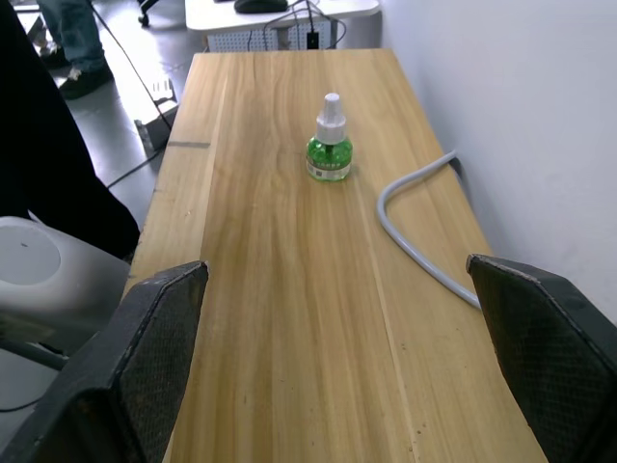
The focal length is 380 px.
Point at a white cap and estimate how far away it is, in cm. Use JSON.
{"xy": [331, 120], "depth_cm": 34.7}
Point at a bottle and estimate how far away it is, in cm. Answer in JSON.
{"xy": [329, 149], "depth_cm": 36.0}
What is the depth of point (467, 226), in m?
0.330
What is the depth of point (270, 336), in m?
0.267
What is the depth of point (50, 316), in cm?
33.2
